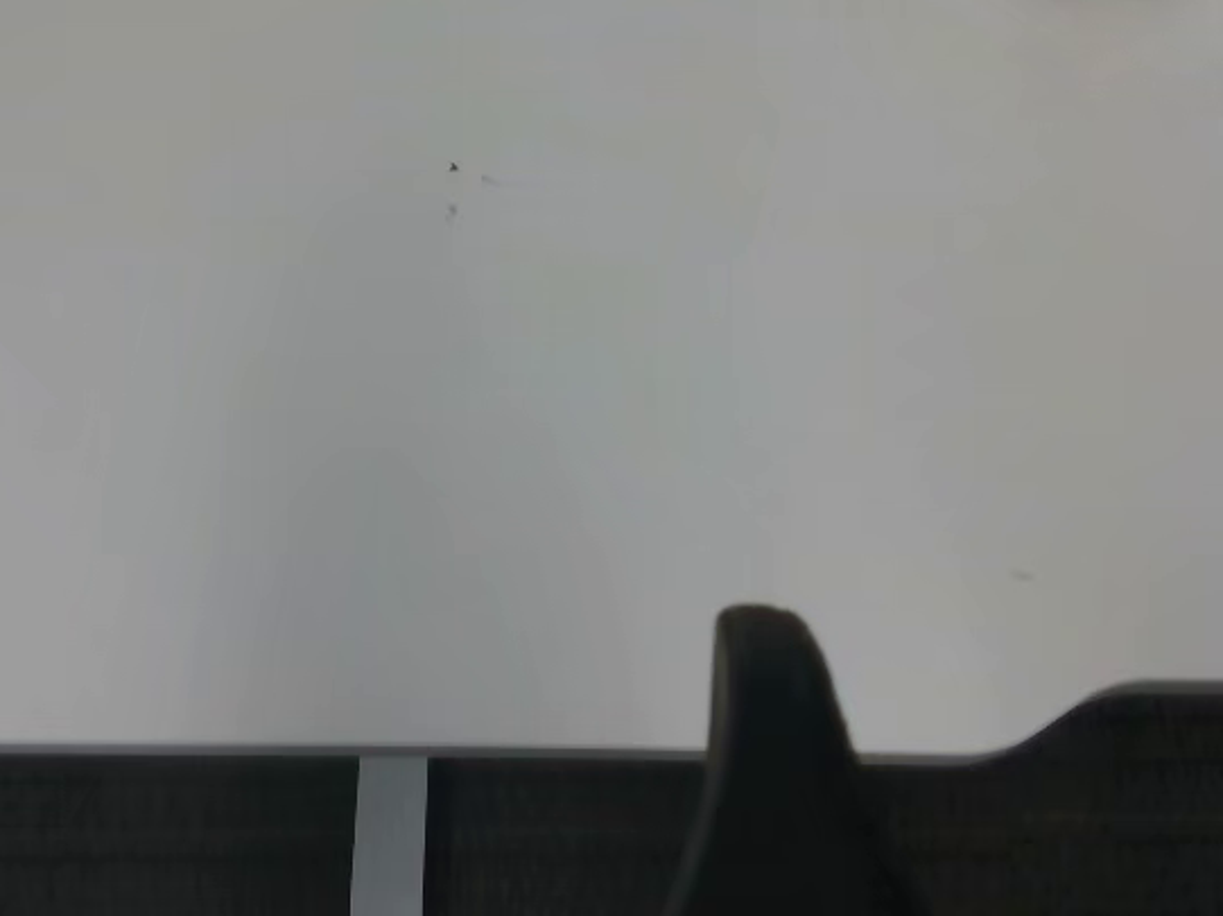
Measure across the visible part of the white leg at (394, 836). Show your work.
Actual size ≈ 6.1 cm
Edges: (355, 835), (423, 838)
Size in the image = √((423 − 355)² + (838 − 835)²) = 68 px
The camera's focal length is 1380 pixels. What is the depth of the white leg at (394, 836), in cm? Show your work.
Depth = focal length × actual size / size in the image = 1380 × 6.1 / 68 = 123.8 cm
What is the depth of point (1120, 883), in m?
1.215
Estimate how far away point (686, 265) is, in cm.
54.6
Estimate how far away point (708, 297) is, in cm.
53.9
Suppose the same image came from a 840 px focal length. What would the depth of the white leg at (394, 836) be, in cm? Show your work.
Depth = focal length × actual size / size in the image = 840 × 6.1 / 68 = 75.4 cm
